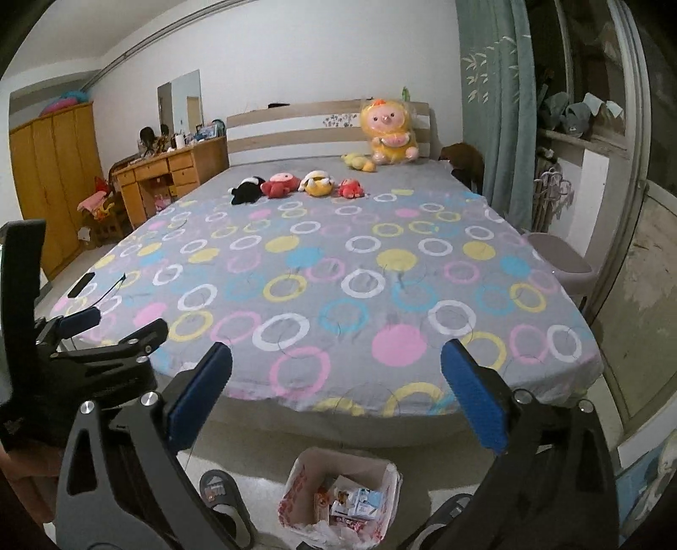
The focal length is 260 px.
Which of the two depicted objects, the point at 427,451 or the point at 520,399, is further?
the point at 427,451

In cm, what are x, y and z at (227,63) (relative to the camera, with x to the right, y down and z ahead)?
(-103.9, -193.5, 167.4)

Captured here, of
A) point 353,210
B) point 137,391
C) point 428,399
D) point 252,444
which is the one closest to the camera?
point 137,391

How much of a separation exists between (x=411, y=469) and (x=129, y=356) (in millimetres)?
783

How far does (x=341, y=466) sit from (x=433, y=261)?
1.921 ft

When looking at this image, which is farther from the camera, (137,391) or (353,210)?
(353,210)

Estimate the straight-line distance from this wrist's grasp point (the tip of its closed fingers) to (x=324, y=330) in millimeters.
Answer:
372

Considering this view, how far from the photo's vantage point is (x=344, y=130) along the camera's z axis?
190.5 centimetres

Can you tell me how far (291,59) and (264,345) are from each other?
2311 mm

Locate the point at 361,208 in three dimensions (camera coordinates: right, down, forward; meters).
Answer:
(0.090, -0.252, 1.023)

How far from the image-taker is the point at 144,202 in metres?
1.98

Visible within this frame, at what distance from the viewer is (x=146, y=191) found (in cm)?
197.0

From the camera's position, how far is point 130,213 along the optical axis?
2.01 m

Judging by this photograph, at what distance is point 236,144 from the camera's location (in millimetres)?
2037

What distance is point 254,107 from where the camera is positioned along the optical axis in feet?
6.29

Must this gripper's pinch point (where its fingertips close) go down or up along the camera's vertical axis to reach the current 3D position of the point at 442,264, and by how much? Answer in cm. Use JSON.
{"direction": "up", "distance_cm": 5.7}

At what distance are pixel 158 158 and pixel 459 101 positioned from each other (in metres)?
2.59

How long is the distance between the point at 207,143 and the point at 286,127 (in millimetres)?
698

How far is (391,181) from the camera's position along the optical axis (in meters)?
1.36

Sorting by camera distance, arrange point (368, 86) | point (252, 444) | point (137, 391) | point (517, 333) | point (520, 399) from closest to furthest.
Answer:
point (520, 399) → point (137, 391) → point (517, 333) → point (252, 444) → point (368, 86)

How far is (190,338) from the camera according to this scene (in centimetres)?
47.4

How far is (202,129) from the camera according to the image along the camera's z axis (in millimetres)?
1912

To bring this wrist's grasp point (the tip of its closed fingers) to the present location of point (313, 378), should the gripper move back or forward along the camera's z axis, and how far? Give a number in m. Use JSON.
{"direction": "forward", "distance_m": 0.274}

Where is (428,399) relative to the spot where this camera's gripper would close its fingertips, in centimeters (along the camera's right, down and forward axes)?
(14.2, 16.6, 23.3)

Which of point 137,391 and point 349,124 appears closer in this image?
point 137,391

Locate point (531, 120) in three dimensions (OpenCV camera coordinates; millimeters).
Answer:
(919, -722, 824)

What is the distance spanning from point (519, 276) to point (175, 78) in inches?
124.36
